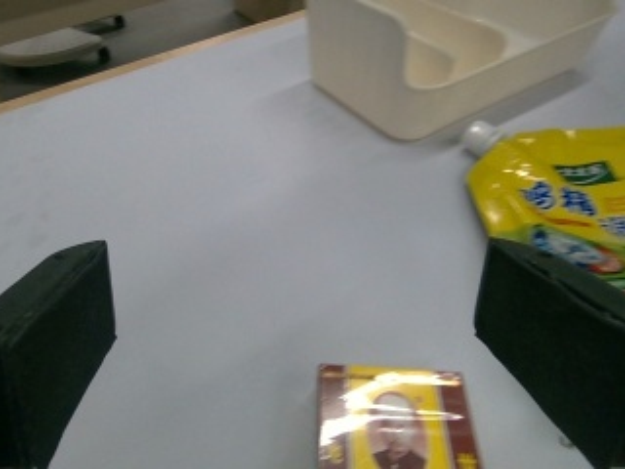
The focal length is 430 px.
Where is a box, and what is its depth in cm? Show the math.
Location: (397, 419)
Opposite edges: (317, 416), (469, 416)
Apparent size = 469 - 317 = 152 px
Real size: about 5.8 cm
Distance = focal length * real size / apparent size = 430 * 5.8 / 152 = 16.4 cm
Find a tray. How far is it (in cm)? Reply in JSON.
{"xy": [383, 59], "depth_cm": 27.9}
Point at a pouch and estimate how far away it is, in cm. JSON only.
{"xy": [579, 196], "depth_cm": 25.6}
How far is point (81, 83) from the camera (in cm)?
45.0
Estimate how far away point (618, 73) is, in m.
0.361
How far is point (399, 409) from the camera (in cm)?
16.5
